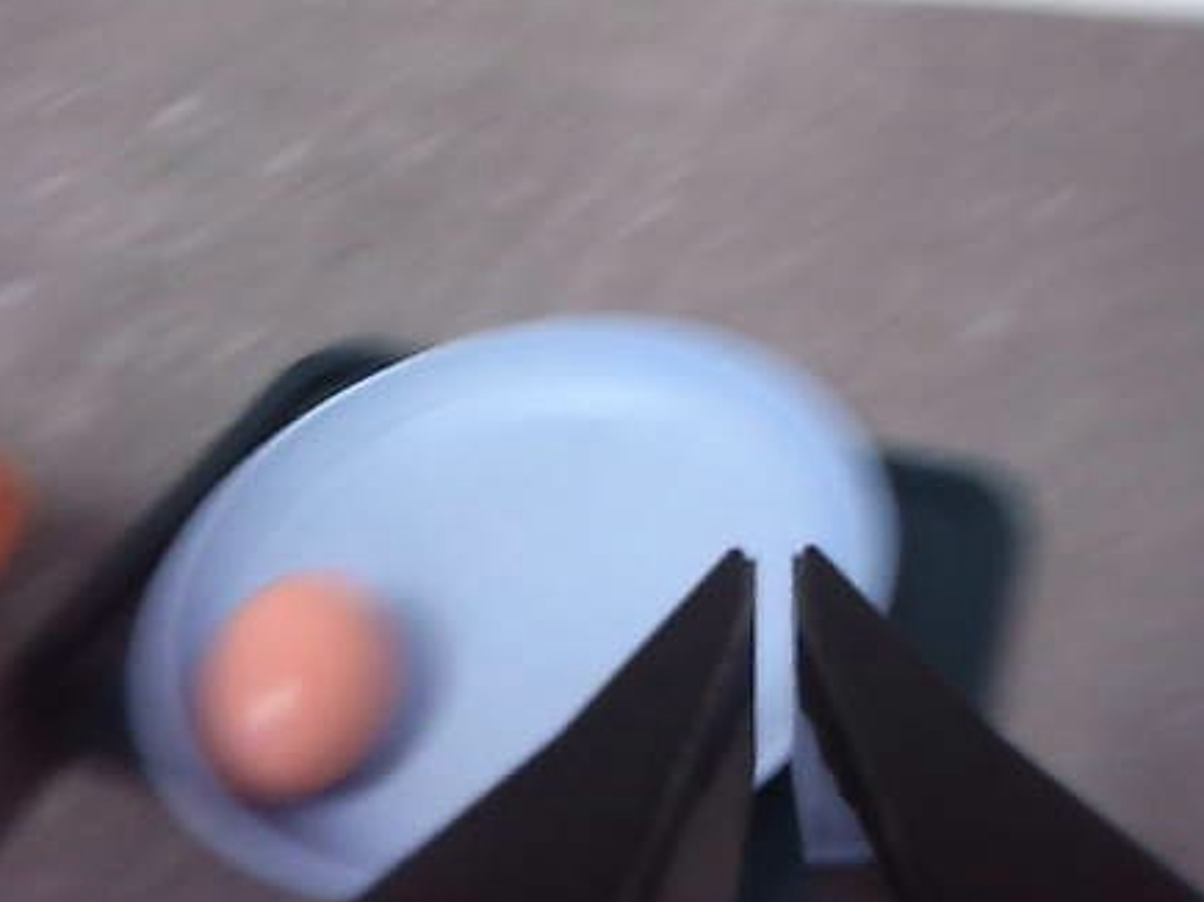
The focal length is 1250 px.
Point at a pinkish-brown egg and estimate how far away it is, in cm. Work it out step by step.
Position in the image: (297, 682)
Opposite edges: (226, 619), (363, 756)
Size in pixels = √((363 − 226)² + (756 − 619)²) = 194 px
Physical size ≈ 4.9 cm
Depth = focal length × physical size ÷ size in pixels = 1250 × 4.9 ÷ 194 = 31.6 cm
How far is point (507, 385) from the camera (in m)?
0.42
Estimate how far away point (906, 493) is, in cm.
40.3
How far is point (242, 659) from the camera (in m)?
0.31
